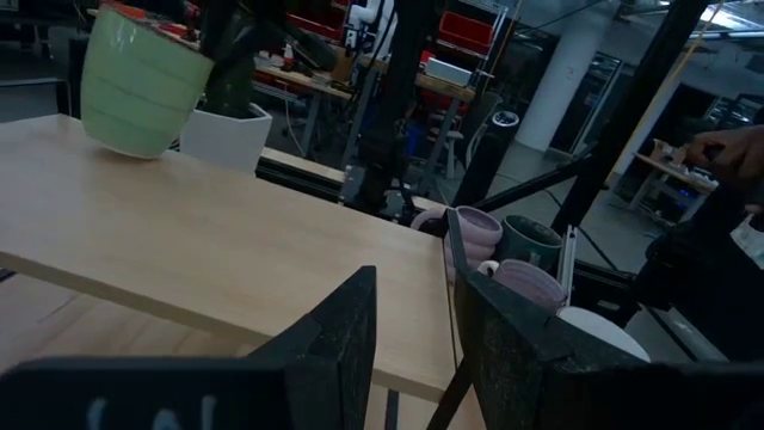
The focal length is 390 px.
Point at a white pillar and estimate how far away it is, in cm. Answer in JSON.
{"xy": [578, 60], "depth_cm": 446.6}
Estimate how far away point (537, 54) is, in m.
4.45
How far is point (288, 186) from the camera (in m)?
0.74
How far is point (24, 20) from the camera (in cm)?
326.9
